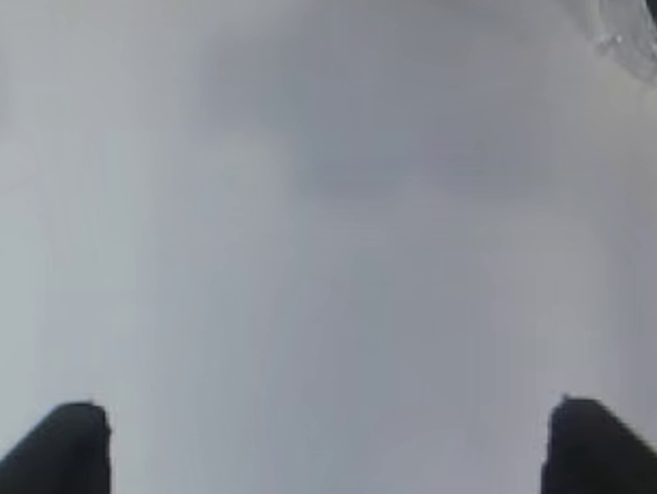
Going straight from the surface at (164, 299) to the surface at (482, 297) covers 3.1 inches.
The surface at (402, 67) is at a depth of 10.3 inches.
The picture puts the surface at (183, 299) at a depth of 9.9 inches.
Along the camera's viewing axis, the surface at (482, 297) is 10.5 inches out.
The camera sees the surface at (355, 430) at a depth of 10.3 inches.
